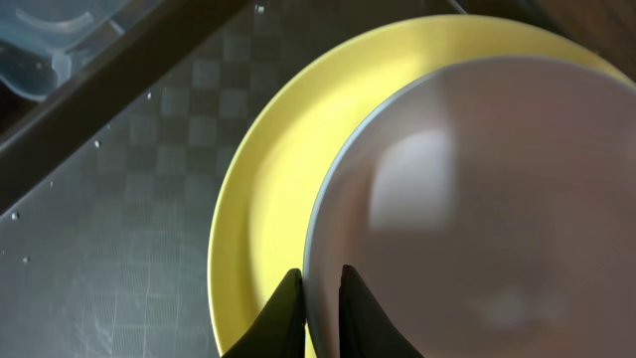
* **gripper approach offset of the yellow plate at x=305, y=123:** 5.3 cm
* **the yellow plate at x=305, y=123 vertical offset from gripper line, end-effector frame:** up by 3.7 cm
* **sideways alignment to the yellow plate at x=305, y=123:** left by 0.4 cm
